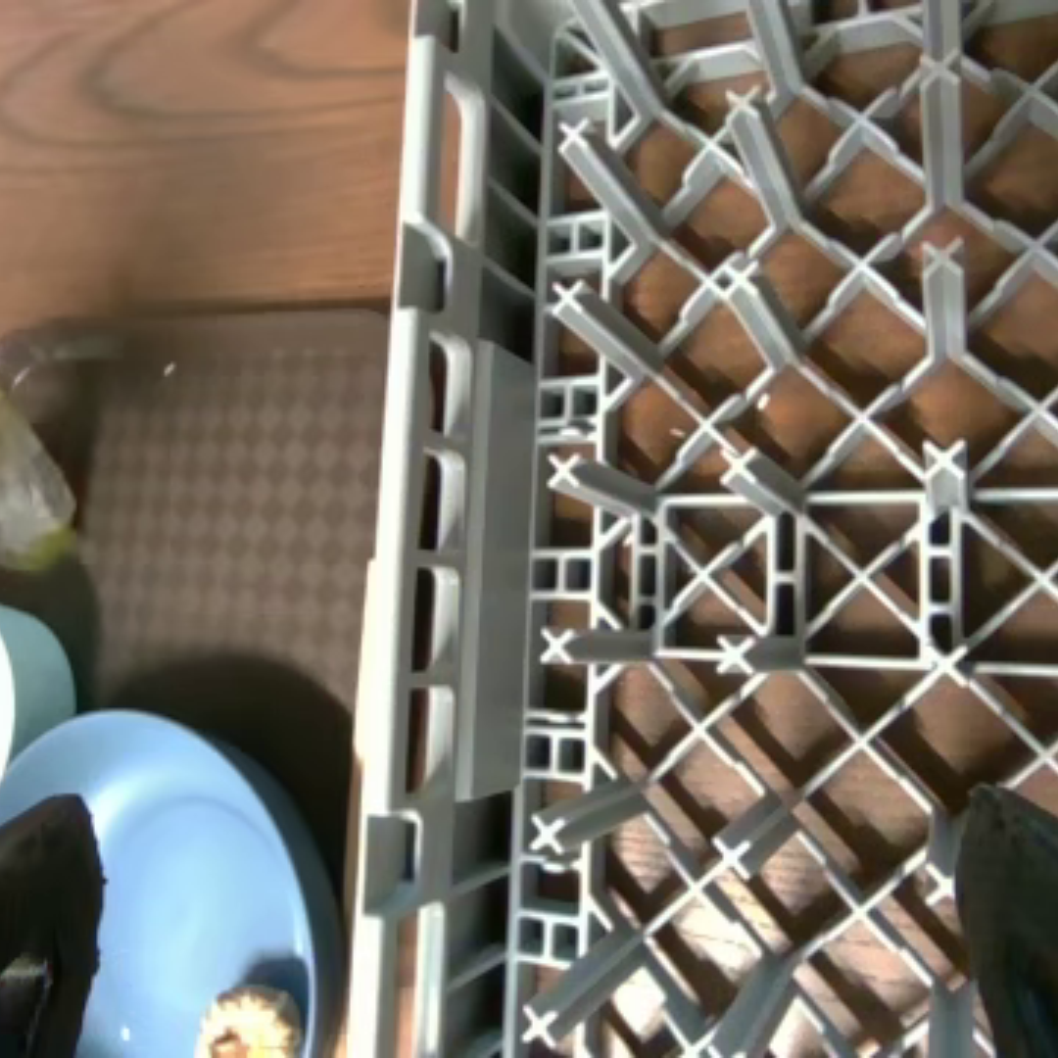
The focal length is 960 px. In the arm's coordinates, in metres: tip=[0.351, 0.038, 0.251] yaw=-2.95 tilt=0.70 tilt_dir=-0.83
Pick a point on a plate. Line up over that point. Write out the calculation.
Plate: pixel (216, 886)
Going straight down, the gripper lands at: (842, 737)
Offset right in the image: about -0.271 m
Offset up in the image: about -0.072 m
Image right, in the arm's axes = (cos(yaw), sin(yaw)) = (cos(-2.95), sin(-2.95)) = (-0.982, -0.190)
Image up, in the arm's axes = (-sin(yaw), cos(yaw)) = (0.190, -0.982)
Move = offset right * image right + offset up * image up = -0.271 * (-0.982, -0.190) + (-0.072) * (0.190, -0.982) = (0.252, 0.122) m
Goal = tip + move = (0.351, 0.038) + (0.252, 0.122) = (0.603, 0.160) m
Distance to move = sqrt(0.252^2 + 0.122^2) = 0.280 m
Lined up before moving (within 0.02 m)? 0.280 >= 0.02, so no
